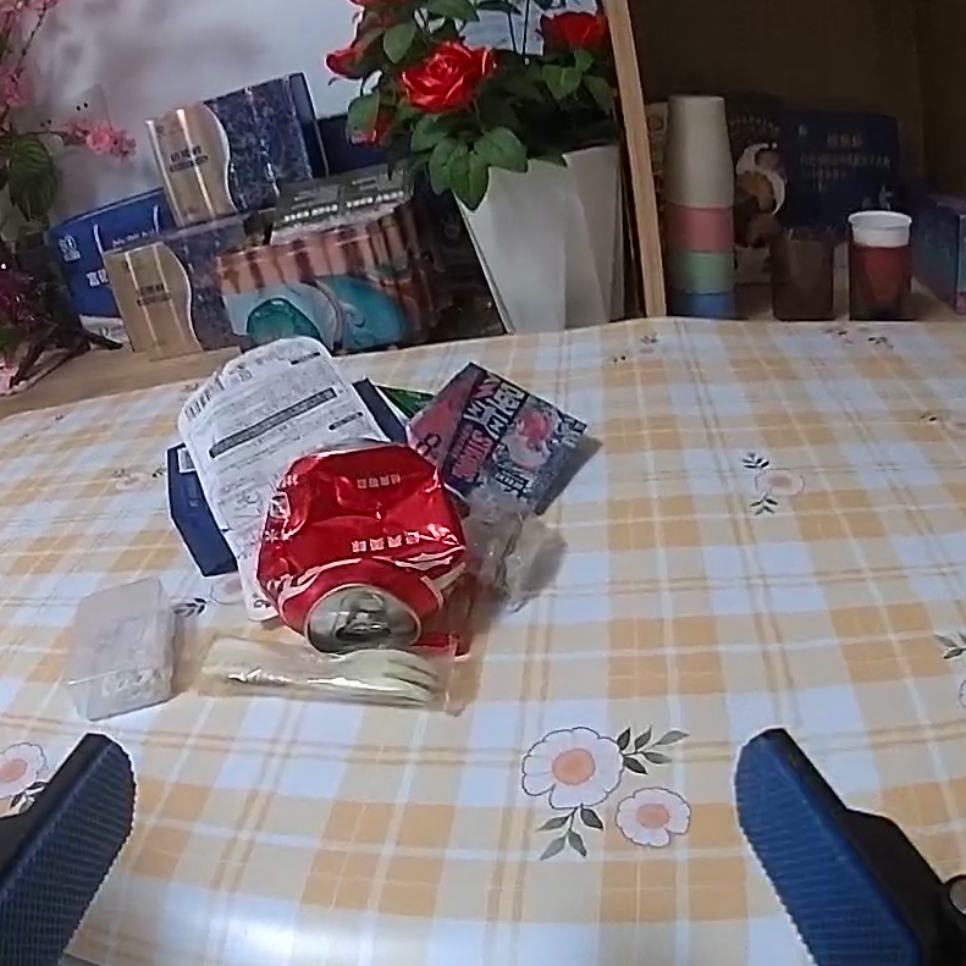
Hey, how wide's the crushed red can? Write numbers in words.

Ten centimetres.

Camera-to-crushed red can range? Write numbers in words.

Thirty-five centimetres.

